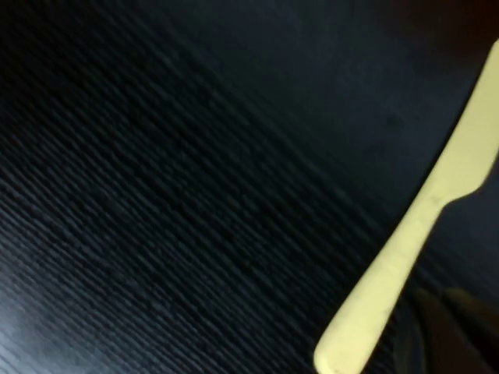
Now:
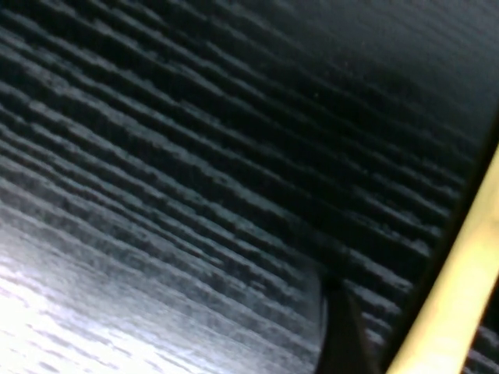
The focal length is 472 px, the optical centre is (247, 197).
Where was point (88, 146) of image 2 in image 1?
[235, 121]
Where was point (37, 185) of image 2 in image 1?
[203, 135]
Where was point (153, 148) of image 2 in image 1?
[266, 130]
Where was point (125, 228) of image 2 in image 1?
[241, 168]
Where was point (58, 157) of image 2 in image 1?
[218, 123]
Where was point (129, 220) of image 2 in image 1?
[244, 164]
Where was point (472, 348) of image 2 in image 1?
[412, 277]
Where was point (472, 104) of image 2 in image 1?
[427, 145]
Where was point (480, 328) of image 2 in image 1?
[418, 265]
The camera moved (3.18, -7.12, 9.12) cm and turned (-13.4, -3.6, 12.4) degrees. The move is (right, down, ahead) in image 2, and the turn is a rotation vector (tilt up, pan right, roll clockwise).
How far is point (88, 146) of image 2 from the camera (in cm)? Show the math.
Match in image 1: (235, 121)
Lens distortion: small
Corrected for the turn = (235, 121) rotated by (13.4, 3.6, -12.4) degrees = (235, 4)
Disparity in x = 235 - 88 = 147 px
Pixels from centre = 235 - 247 = -12 px
Depth = (focal length × move right - pixels from centre × move ahead) / disparity = (472 × 3.18 - (-12) × 9.12) / 147 = (1500.96 - (-109.44)) / 147 = 1610.4 / 147 = 11.0 cm
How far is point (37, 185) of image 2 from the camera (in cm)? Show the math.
Match in image 1: (203, 135)
Lens distortion: small
Corrected for the turn = (203, 135) rotated by (13.4, 3.6, -12.4) degrees = (206, 27)
Disparity in x = 206 - 37 = 169 px
Pixels from centre = 206 - 247 = -41 px
Depth = (focal length × move right - pixels from centre × move ahead) / disparity = (472 × 3.18 - (-41) × 9.12) / 169 = (1500.96 - (-373.92)) / 169 = 1874.88 / 169 = 11.1 cm
